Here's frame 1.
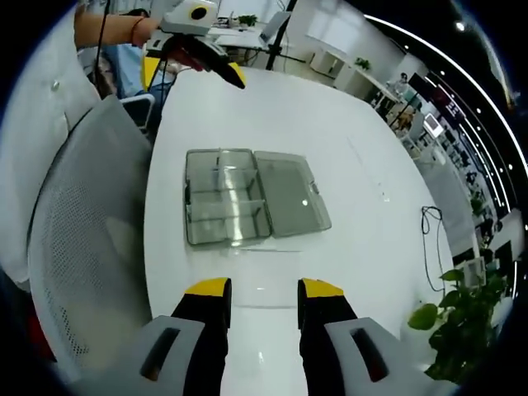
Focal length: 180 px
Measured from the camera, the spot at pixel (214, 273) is 23.2 cm away.
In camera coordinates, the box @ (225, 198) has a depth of 29.4 cm.
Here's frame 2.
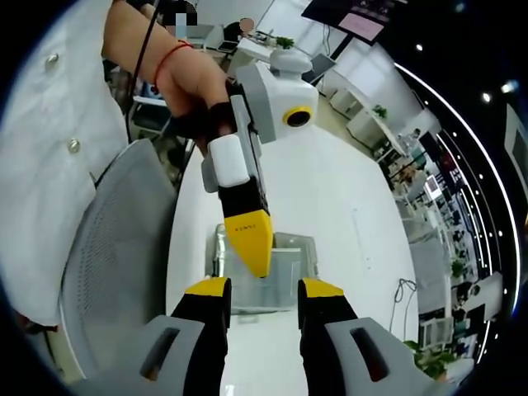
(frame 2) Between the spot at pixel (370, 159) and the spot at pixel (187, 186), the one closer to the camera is the spot at pixel (187, 186).
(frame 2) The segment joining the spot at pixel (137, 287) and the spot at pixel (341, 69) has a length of 548.5 cm.
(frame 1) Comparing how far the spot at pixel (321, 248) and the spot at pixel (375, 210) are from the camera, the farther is the spot at pixel (375, 210).
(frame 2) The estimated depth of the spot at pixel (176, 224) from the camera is 30.4 cm.
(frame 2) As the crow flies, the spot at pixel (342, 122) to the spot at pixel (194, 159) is 435.0 cm.
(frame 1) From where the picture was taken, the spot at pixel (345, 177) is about 41.3 cm away.
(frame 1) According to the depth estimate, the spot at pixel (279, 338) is 20.5 cm from the camera.
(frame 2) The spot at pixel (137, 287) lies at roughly 19.4 cm from the camera.
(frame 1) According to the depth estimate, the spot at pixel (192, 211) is 24.1 cm from the camera.
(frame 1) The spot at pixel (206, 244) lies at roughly 20.6 cm from the camera.
